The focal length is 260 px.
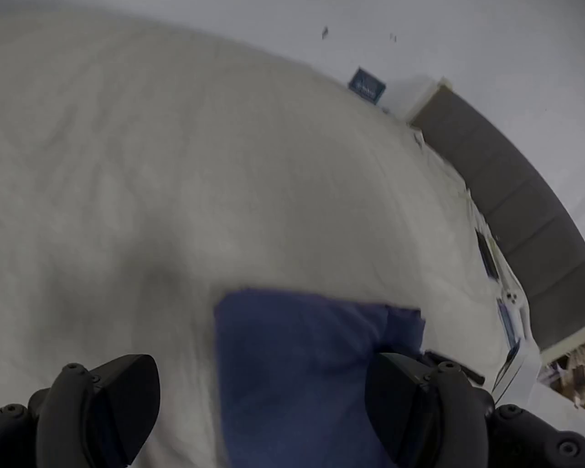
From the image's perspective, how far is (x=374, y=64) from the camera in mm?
973

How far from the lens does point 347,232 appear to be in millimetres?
318

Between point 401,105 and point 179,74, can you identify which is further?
point 401,105

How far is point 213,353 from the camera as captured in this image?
15.8cm

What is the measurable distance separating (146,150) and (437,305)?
431 millimetres

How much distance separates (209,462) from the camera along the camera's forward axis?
11.4 cm

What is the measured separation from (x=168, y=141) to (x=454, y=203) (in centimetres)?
76.8

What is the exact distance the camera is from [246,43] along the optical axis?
0.771 m

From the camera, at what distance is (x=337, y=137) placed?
1.604 feet

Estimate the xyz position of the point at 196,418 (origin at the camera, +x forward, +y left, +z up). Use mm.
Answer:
(127, 57, -117)

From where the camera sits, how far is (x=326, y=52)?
910 millimetres

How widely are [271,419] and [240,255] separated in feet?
0.438

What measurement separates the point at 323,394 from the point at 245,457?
3.02 inches

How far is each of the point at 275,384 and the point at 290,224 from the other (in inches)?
6.27

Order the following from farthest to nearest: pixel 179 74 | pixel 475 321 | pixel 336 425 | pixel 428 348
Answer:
1. pixel 475 321
2. pixel 179 74
3. pixel 428 348
4. pixel 336 425

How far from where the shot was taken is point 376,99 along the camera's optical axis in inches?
43.88

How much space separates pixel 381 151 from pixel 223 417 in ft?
2.001

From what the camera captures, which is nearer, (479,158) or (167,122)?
(167,122)

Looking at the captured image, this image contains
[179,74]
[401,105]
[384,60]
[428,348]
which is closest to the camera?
[428,348]

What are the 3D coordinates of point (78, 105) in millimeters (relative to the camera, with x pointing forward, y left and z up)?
(206, 245, 155)

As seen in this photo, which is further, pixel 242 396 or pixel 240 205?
pixel 240 205

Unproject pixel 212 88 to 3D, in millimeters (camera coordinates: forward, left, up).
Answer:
(370, 126, 242)

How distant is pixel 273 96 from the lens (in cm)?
46.8
